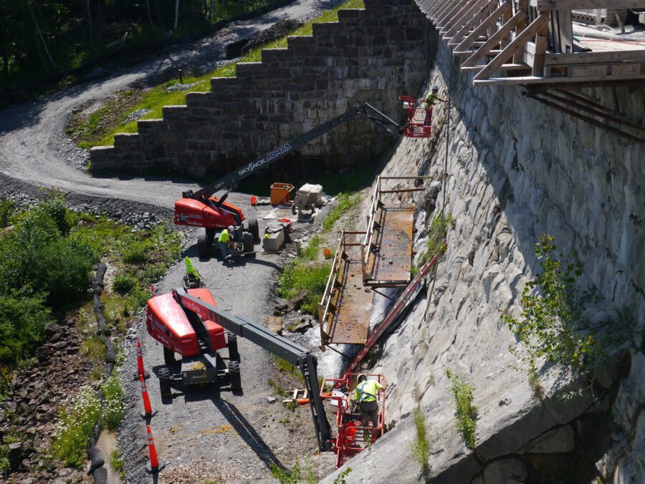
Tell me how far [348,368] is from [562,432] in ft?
25.6

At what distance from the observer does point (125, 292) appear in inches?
796

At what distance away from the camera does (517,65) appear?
712 cm

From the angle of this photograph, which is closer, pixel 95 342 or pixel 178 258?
pixel 95 342

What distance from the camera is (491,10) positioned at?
10.3 metres

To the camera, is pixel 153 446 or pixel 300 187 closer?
pixel 153 446

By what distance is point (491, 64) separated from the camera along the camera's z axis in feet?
23.0

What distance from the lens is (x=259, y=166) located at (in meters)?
21.9

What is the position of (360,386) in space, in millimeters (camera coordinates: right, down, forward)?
(619, 2376, 12055)

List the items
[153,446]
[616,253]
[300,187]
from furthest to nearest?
[300,187], [153,446], [616,253]

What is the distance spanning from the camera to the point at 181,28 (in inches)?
1722

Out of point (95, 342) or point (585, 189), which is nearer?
point (585, 189)

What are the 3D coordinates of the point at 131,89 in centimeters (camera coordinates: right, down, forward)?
(-916, -734, 3512)

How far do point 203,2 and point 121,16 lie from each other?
5.38 meters

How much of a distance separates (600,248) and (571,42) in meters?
2.17

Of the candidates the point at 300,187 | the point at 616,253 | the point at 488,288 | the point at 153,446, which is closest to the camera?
the point at 616,253

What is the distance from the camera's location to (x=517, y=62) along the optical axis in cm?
727

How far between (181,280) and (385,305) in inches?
265

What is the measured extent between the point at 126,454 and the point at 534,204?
330 inches

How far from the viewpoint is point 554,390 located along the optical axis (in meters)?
7.22

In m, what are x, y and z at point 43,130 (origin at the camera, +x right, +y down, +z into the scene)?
(-12.38, -4.94, 32.50)

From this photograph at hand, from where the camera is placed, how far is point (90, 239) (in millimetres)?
23359

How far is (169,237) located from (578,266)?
677 inches
